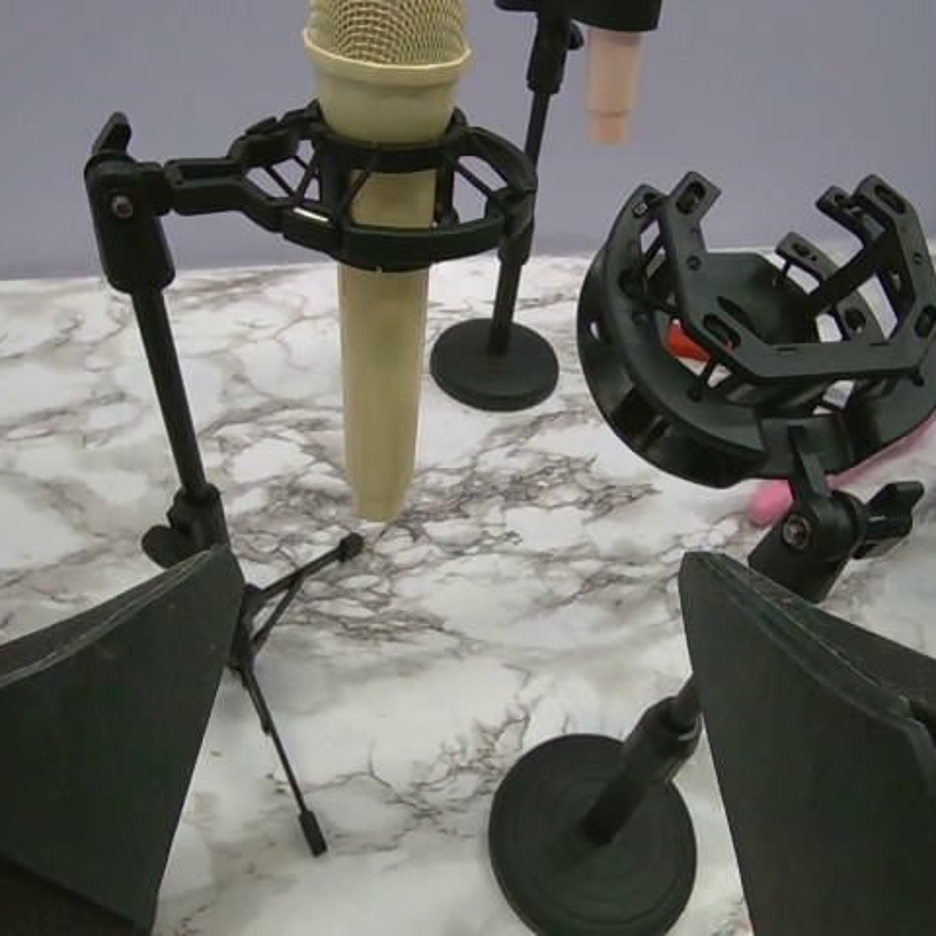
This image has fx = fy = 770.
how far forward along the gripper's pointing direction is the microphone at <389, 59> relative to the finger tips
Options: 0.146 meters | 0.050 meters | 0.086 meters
0.146 meters

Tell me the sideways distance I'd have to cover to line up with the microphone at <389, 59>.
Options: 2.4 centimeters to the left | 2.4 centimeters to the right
2.4 centimeters to the left

